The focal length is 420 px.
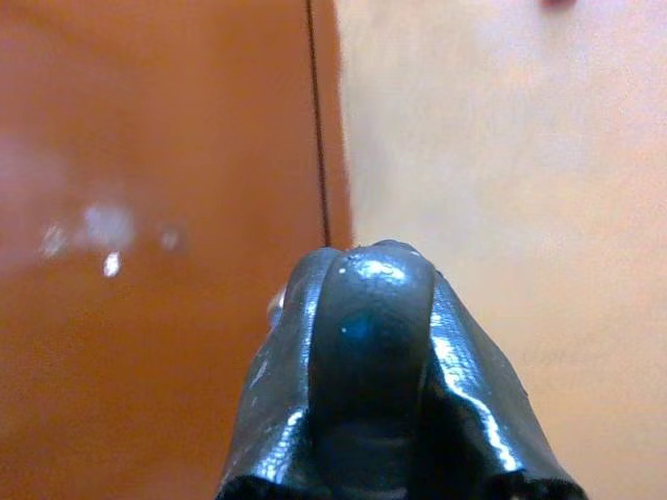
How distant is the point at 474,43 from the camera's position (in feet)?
1.695

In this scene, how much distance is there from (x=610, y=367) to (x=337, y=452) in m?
0.549

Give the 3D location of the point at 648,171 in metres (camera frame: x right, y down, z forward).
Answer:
(0.353, -0.079, 0.468)

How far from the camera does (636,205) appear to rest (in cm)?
47.2

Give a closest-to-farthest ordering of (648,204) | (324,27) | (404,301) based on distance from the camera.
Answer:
1. (404,301)
2. (648,204)
3. (324,27)

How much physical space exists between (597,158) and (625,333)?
0.668 ft

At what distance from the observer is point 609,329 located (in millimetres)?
482

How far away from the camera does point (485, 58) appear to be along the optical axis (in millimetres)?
513

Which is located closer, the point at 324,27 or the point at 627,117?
the point at 627,117

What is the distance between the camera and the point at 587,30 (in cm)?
47.9

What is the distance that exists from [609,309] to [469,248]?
0.170 metres

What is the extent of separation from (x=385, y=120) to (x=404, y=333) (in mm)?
535

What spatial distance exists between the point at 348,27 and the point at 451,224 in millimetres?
303

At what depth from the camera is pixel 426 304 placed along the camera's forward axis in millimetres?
61

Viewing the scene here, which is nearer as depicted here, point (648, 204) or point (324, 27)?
point (648, 204)

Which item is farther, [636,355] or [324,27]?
[324,27]

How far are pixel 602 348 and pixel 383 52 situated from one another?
1.495ft

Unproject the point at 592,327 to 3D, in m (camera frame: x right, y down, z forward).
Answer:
(0.302, 0.100, 0.487)

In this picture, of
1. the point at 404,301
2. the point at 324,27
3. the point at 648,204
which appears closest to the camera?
the point at 404,301

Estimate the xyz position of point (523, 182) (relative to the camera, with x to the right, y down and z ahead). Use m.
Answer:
(0.228, -0.072, 0.504)

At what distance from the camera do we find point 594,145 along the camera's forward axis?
18.95 inches

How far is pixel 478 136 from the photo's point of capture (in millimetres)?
517

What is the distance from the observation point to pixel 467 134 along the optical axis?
52.2 cm
